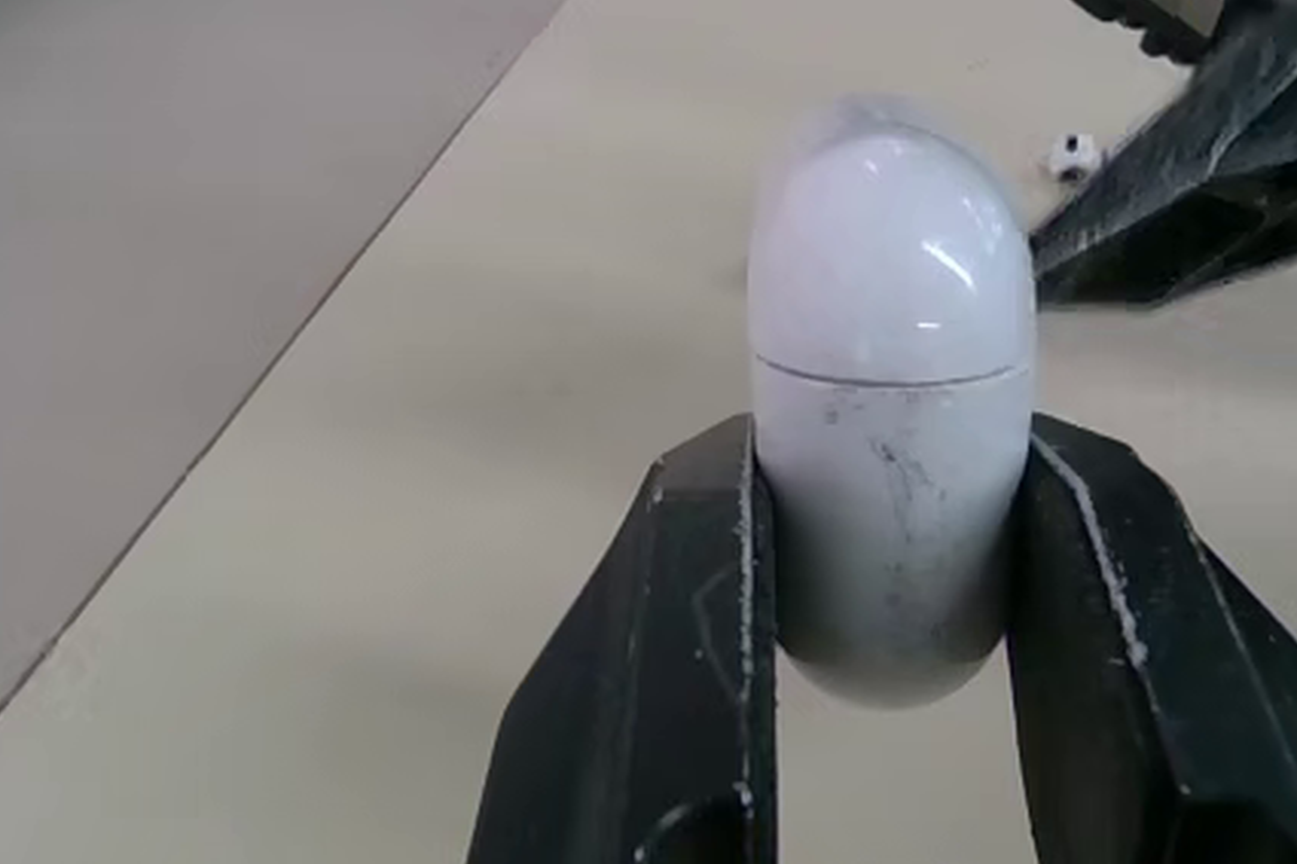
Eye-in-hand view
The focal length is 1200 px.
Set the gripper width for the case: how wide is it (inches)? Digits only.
0.8
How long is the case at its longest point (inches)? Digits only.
1.6
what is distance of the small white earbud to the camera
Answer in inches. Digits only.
13.9
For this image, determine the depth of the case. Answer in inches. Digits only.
3.1
